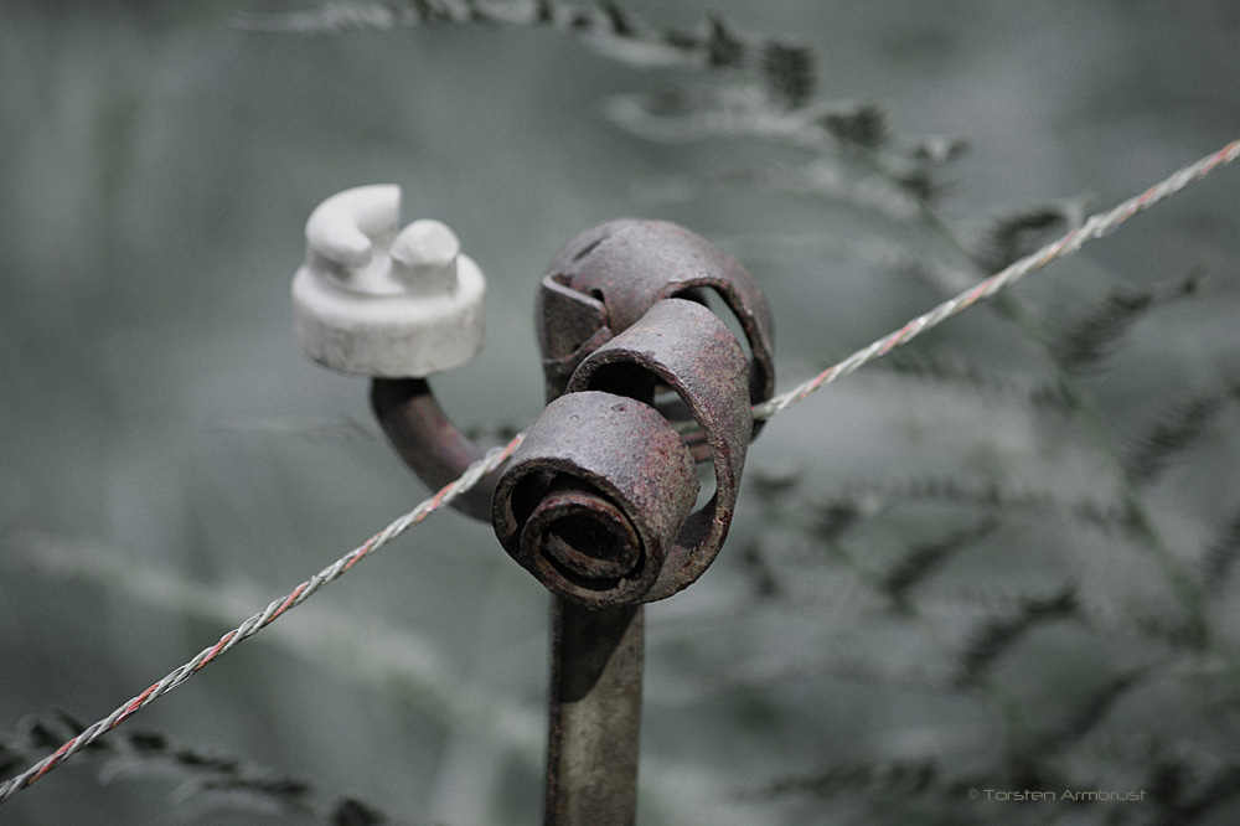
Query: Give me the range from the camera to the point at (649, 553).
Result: 25.8 cm
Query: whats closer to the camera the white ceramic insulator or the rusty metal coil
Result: the rusty metal coil
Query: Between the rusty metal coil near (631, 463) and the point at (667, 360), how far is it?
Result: 1.8 cm
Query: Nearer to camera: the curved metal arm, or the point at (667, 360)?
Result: the point at (667, 360)
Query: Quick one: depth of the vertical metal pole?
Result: 31.0 cm
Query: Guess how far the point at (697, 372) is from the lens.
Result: 26.4 cm
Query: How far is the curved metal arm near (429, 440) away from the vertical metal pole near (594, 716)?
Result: 6.3 cm
